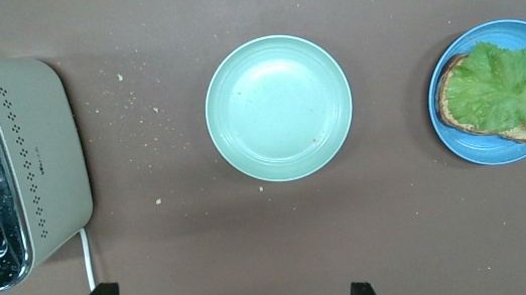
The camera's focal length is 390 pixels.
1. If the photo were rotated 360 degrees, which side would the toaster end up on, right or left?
left
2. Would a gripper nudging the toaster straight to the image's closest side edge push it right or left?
left
